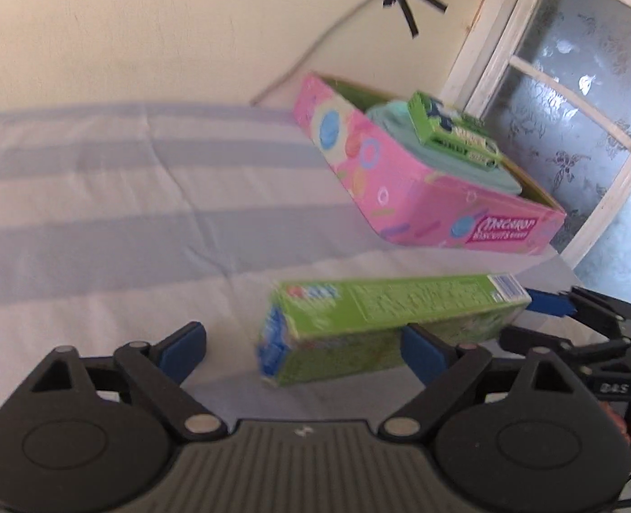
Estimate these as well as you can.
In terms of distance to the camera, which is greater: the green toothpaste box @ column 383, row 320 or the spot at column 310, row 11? the spot at column 310, row 11
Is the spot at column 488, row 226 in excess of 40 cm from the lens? no
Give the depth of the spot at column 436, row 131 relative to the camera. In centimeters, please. 33.2 cm
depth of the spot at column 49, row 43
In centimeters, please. 22.3 cm
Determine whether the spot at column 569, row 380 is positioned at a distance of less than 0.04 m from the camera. no
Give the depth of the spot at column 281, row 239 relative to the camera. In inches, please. 8.8 in
